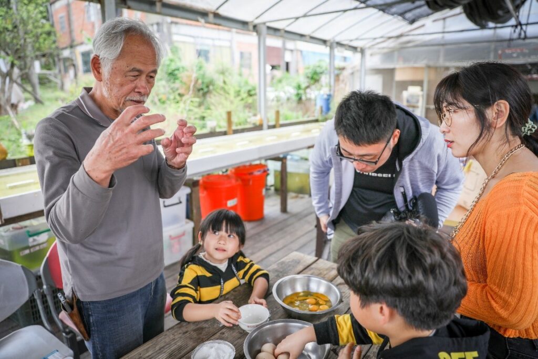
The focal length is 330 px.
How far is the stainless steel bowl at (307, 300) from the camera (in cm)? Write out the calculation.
Edge pixels: (271, 289), (340, 303)
Real size ≈ 35.0 cm
Apparent size = sqrt((340 - 271)^2 + (303 - 289)^2) = 70 px
Depth = focal length * real size / apparent size = 330 * 35.0 / 70 = 165.0 cm
